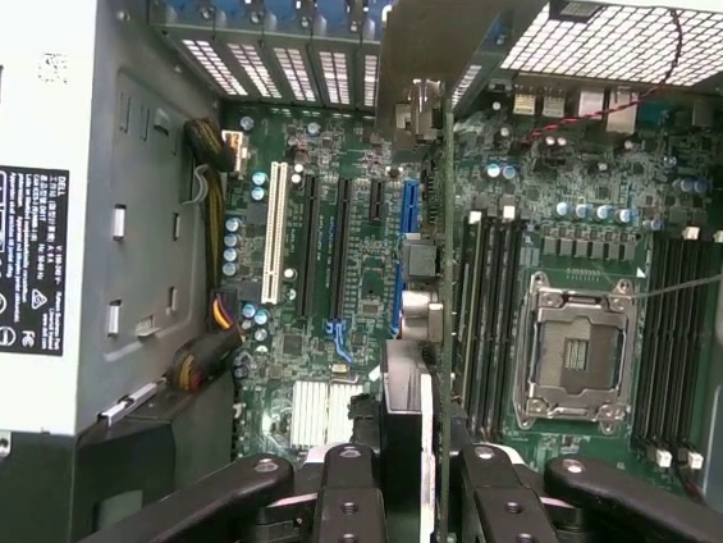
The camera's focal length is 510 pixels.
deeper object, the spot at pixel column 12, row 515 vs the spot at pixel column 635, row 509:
the spot at pixel column 12, row 515
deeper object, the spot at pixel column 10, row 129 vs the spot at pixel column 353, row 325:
the spot at pixel column 353, row 325
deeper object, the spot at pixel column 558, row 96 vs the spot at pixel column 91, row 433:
the spot at pixel column 558, row 96
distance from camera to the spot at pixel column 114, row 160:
0.192 meters
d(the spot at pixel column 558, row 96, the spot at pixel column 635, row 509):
0.265 meters
